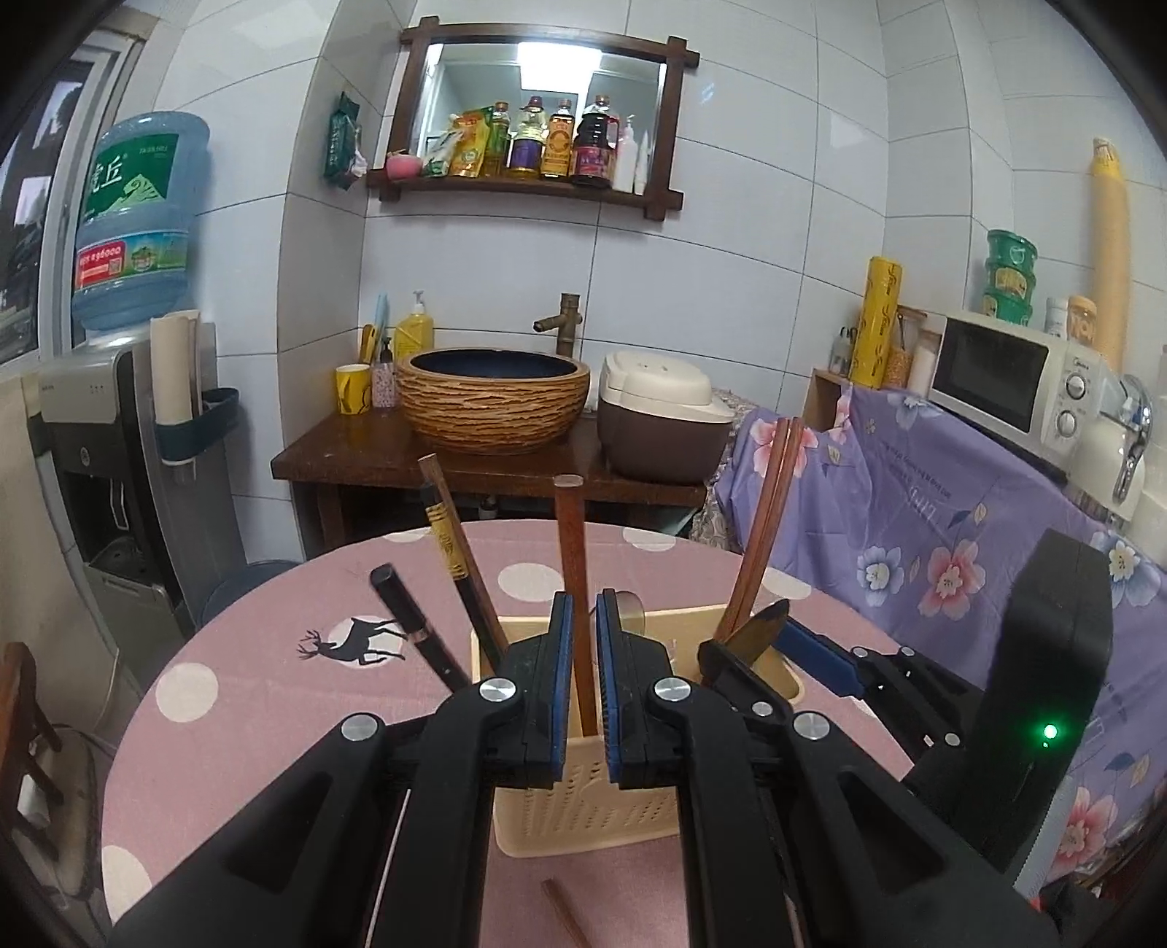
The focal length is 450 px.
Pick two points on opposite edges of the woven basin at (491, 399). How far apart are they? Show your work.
Physical span ≈ 34.0 cm
Edges: (400, 402), (585, 402)
Span in pixels = 585 - 400 = 185 px
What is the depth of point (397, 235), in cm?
91.7
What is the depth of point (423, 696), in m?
0.313
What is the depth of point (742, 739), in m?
0.063
